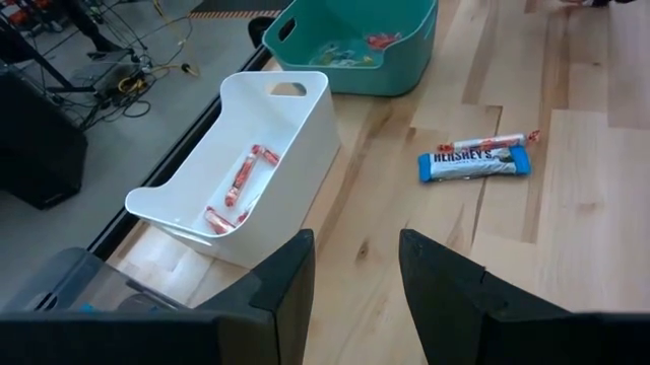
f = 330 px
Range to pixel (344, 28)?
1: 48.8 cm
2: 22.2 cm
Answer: 1: 48.8 cm
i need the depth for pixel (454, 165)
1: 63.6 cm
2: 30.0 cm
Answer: 2: 30.0 cm
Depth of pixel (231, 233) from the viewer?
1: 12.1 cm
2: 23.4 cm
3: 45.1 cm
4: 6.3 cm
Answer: 2: 23.4 cm
